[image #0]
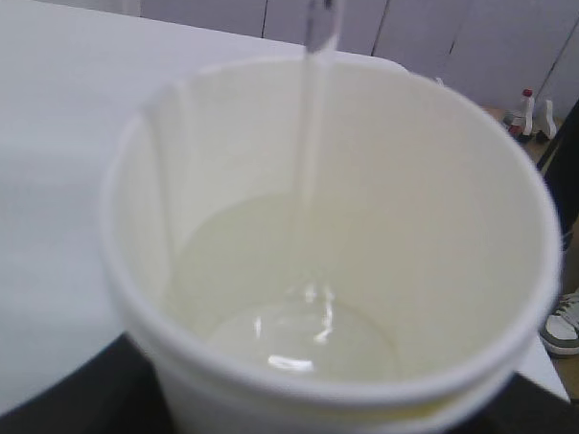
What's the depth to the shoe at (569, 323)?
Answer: about 109.2cm
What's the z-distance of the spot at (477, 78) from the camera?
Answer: about 151.7cm
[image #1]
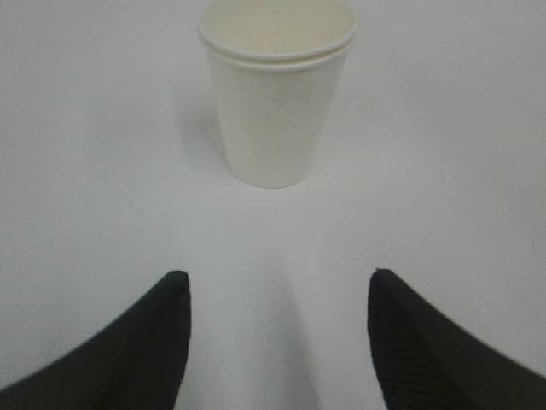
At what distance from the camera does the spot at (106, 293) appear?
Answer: about 18.3cm
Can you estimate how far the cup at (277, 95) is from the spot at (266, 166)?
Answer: about 4.9cm
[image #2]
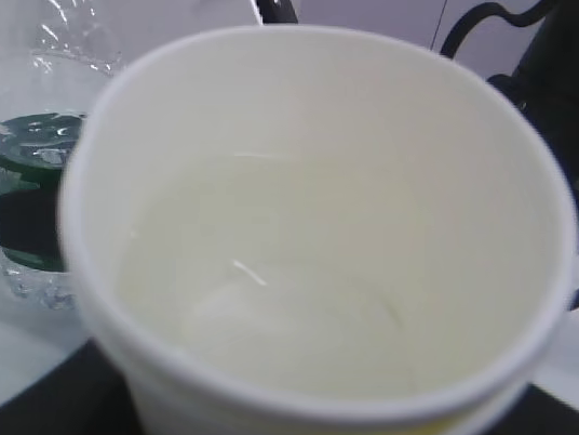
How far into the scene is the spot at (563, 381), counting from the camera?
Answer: about 27.5cm
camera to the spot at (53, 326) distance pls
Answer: about 23.3cm
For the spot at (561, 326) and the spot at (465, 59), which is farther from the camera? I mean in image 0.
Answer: the spot at (465, 59)
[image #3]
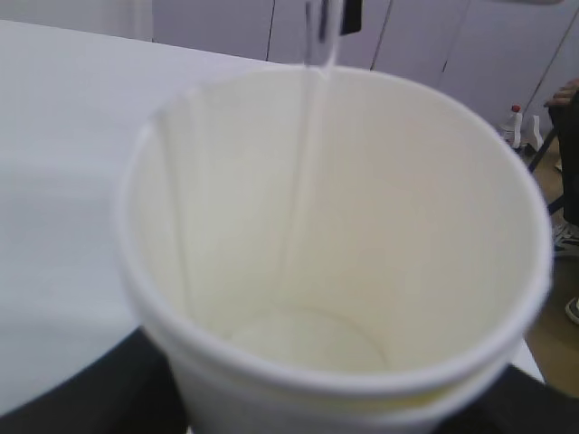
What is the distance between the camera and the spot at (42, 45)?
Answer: about 37.7cm
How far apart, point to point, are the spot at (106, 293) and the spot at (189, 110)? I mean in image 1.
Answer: about 13.3cm
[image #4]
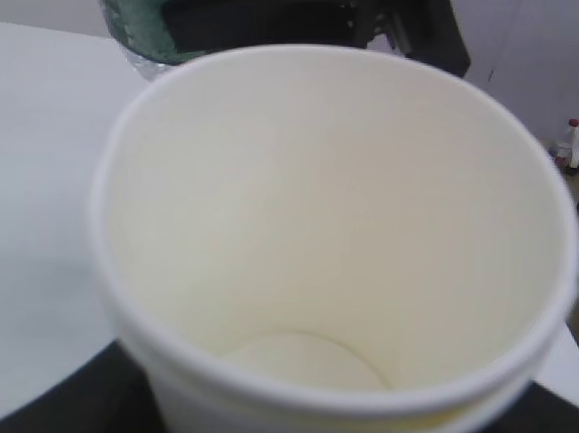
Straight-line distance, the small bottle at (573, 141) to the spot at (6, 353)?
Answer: about 177.4cm
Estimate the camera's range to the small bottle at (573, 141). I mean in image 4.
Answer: about 161.8cm
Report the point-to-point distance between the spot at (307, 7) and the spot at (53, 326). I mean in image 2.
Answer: about 104.6cm
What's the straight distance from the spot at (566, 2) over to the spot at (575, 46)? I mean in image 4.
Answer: about 14.5cm
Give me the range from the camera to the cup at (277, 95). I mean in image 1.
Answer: about 17.5cm
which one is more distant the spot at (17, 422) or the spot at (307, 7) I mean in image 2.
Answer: the spot at (307, 7)
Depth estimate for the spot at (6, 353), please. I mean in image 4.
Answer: about 19.3cm
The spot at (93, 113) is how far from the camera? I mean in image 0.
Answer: about 29.5cm
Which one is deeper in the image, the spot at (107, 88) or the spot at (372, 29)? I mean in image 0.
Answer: the spot at (372, 29)
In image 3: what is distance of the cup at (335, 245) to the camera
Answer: about 13.5cm
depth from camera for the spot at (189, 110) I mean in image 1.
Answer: about 27.3cm
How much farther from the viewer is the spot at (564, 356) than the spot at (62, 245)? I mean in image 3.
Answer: about 82.3cm
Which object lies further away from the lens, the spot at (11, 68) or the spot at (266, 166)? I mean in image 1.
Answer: the spot at (11, 68)
